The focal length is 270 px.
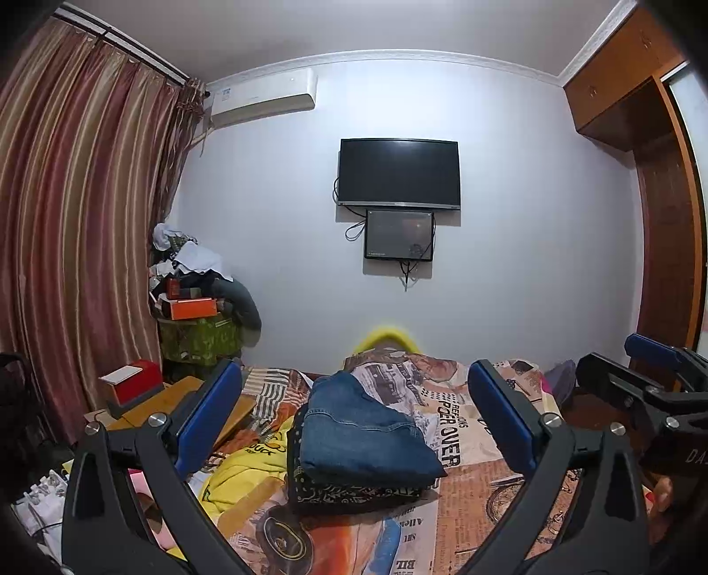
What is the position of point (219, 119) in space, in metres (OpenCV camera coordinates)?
(-1.030, -1.257, 1.593)

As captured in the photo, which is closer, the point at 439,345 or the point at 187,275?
the point at 187,275

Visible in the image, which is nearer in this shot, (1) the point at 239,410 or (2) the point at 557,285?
(1) the point at 239,410

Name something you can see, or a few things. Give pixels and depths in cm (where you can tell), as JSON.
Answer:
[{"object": "crumpled yellow garment", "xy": [248, 469], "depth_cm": 42.1}, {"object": "newspaper-print cover", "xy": [465, 442], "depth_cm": 48.9}, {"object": "red box", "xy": [132, 380], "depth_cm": 73.1}, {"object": "wooden board", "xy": [176, 398]}, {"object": "wardrobe", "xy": [664, 220]}, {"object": "folded dark patterned garment", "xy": [354, 492], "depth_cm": 36.3}]

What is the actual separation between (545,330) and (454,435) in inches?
55.88

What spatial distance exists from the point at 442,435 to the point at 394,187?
1310mm

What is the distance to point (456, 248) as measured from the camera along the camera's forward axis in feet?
4.999

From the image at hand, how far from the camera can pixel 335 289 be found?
1.653 metres

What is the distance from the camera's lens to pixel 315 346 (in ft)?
5.598

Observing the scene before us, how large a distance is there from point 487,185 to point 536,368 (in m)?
1.121

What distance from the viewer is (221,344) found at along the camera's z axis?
1.483m

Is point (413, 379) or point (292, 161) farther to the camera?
point (292, 161)

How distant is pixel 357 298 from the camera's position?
163.9 cm

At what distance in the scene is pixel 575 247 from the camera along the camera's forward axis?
4.558ft

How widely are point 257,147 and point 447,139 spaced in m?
1.275

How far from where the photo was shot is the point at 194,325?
131.4cm

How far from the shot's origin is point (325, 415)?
1.417 ft

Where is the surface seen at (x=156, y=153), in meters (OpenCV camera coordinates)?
(-1.387, -0.921, 1.358)
